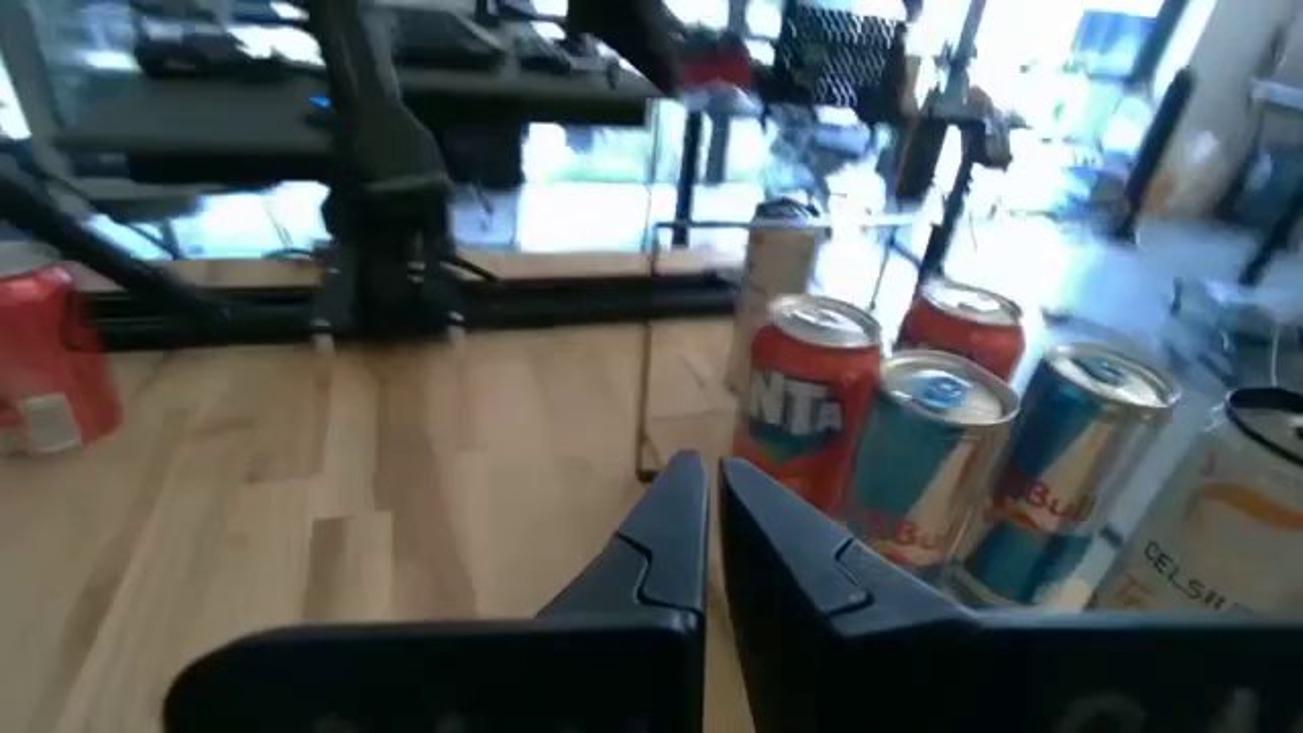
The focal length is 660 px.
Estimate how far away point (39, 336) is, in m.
0.38
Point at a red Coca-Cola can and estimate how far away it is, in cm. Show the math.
Position in the image: (62, 410)
Edges: (60, 265), (60, 450)
Size in pixels = 450 - 265 = 185 px
Actual size ≈ 11.5 cm
Depth = focal length × actual size / size in pixels = 660 × 11.5 / 185 = 41.0 cm
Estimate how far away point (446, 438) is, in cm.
47.3
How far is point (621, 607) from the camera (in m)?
0.06
